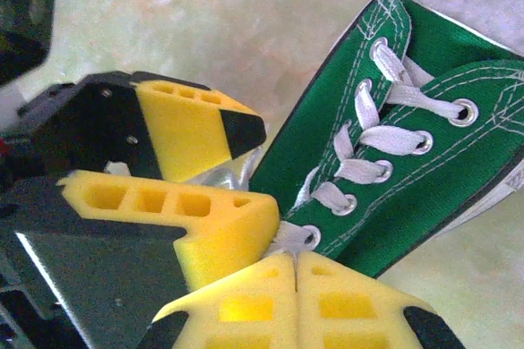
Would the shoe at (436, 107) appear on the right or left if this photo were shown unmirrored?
right
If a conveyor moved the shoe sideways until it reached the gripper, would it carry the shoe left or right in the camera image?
left
